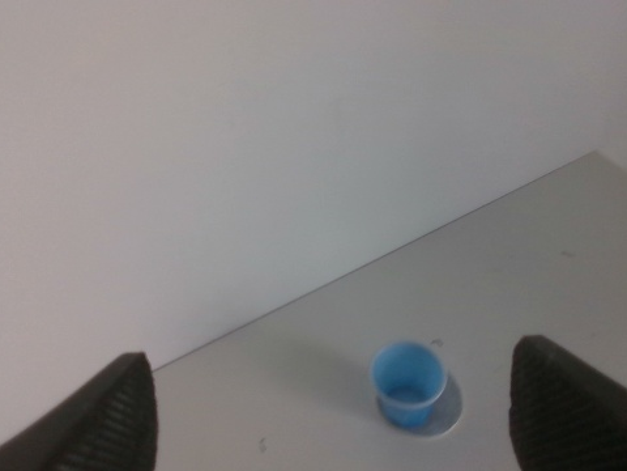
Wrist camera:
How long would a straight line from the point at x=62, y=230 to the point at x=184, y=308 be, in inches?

6.8 in.

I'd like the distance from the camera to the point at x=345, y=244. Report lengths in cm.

69.9 cm.

